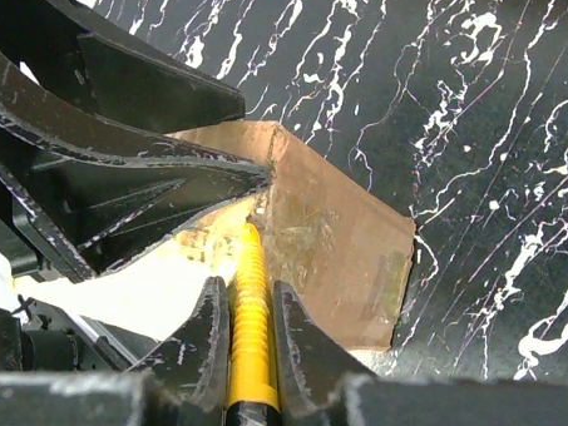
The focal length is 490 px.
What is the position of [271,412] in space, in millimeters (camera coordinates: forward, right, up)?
(87, -2, -36)

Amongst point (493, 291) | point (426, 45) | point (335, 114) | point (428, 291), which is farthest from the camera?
point (335, 114)

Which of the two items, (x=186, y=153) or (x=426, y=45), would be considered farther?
(x=426, y=45)

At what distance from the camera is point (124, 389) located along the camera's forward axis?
0.116ft

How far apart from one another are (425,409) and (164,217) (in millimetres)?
168

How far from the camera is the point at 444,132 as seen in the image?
393mm

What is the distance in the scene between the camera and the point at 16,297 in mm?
640

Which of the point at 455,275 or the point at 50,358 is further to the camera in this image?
the point at 50,358

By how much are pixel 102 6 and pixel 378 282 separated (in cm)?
56.6

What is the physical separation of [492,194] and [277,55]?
25.0 centimetres

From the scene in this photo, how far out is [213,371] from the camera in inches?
3.18

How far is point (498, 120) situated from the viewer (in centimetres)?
37.4

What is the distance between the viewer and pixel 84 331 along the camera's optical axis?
1.809 feet

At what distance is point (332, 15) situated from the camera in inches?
18.50

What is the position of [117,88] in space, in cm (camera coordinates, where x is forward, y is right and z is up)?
(19.3, -6.6, 4.9)

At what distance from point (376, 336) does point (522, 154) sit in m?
0.17

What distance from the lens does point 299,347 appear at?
92 mm

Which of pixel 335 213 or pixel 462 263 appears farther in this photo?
pixel 462 263

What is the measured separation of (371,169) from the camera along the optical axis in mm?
418

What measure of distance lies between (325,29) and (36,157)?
383 millimetres

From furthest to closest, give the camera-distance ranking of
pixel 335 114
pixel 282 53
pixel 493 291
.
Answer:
pixel 282 53, pixel 335 114, pixel 493 291

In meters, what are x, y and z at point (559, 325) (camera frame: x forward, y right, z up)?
(0.326, 0.181, -0.074)

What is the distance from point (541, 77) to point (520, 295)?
158mm
